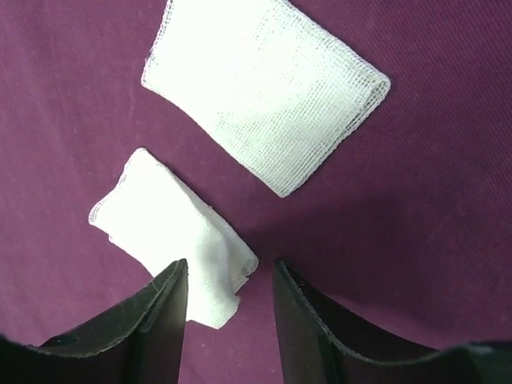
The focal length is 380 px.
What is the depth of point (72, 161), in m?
0.178
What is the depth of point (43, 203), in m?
0.209
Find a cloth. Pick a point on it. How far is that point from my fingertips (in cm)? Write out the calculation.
Where the fingertips would meet: pixel (229, 270), depth: about 14.9 cm
Cloth: pixel (274, 87), depth: about 11.4 cm
Forward = object depth - fingertip depth = 11.4 - 14.9 = -3.5 cm
Right of the fingertips: about 1.4 cm
Down from the fingertips: about -5.9 cm
Total distance = sqrt(forward^2 + right^2 + down^2) = sqrt((-3.5)^2 + 1.4^2 + (-5.9)^2) = 7.0 cm
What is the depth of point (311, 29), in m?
0.103
